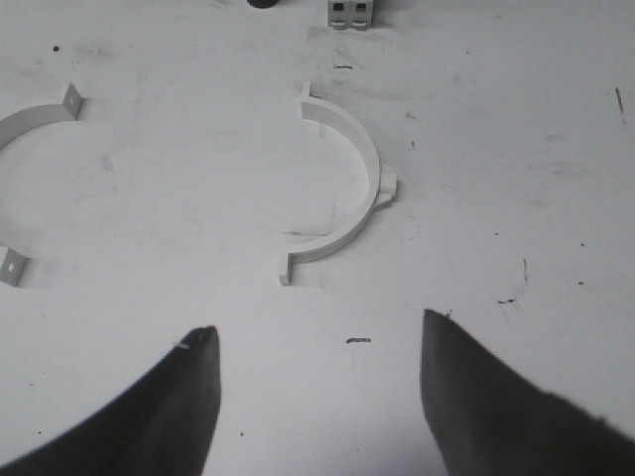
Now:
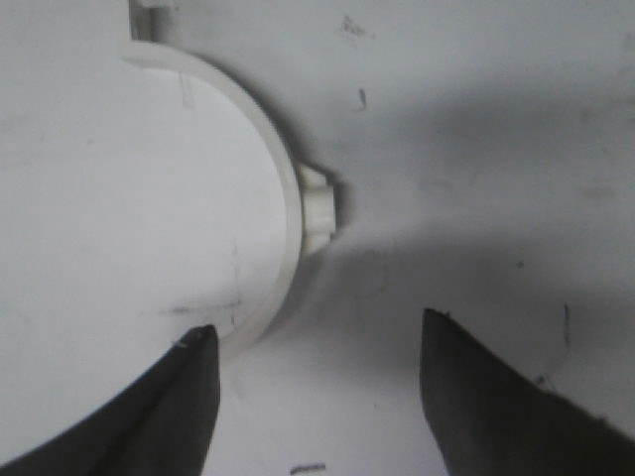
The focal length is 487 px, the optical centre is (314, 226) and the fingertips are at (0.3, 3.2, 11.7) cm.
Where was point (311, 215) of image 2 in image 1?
[383, 182]
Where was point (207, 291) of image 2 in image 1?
[313, 224]
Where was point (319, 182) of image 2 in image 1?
[389, 172]
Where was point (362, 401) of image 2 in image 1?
[399, 300]
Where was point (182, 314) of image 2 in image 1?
[295, 235]
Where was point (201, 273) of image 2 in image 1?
[311, 215]
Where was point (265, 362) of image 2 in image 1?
[341, 268]
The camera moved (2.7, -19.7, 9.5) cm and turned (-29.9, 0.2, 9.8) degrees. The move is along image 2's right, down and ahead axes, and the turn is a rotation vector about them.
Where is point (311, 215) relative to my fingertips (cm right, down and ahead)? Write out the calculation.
In image 1: (383, 182)
Lens distortion: small
Without the rotation = (383, 182) rotated by (29.9, -0.2, -9.8) degrees = (361, -129)
Disparity in y = -129 − 215 = -344 px
Pixels from centre = -129 − 226 = -355 px
Depth = (focal length × move down − pixels from centre × move ahead) ÷ disparity = (487 × (-19.7) − (-355) × 9.5) ÷ (-344) = (-9593.9 − (-3372.5)) ÷ (-344) = -6221.4 ÷ (-344) = 18.1 cm
Right of the camera = (x − centre x) × depth ÷ focal length = (311 − 314) × 18.1 ÷ 487 = -0.1 cm
Down from the camera = (y − centre y) × depth ÷ focal length = (215 − 226) × 18.1 ÷ 487 = -0.4 cm
From the fingertips = (right, down, depth) − fingertips = (-0.1, -0.4, 18.1) − (0.3, 3.2, 11.7) = (-0.4, -3.6, 6.4) cm
Would closing now pinch that exact spot? no
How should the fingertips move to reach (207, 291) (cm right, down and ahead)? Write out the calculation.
In image 1: (313, 224)
Lens distortion: small
Without the rotation = (313, 224) rotated by (29.9, -0.2, -9.8) degrees = (286, -55)
Disparity in y = -55 − 291 = -346 px
Pixels from centre = -55 − 226 = -281 px
Depth = (focal length × move down − pixels from centre × move ahead) ÷ disparity = (487 × (-19.7) − (-281) × 9.5) ÷ (-346) = (-9593.9 − (-2669.5)) ÷ (-346) = -6924.4 ÷ (-346) = 20.0 cm
Right of the camera = (x − centre x) × depth ÷ focal length = (207 − 314) × 20.0 ÷ 487 = -4.4 cm
Down from the camera = (y − centre y) × depth ÷ focal length = (291 − 226) × 20.0 ÷ 487 = 2.7 cm
From the fingertips = (right, down, depth) − fingertips = (-4.4, 2.7, 20.0) − (0.3, 3.2, 11.7) = (-4.7, -0.5, 8.3) cm
Would closing now pinch that exact spot? no
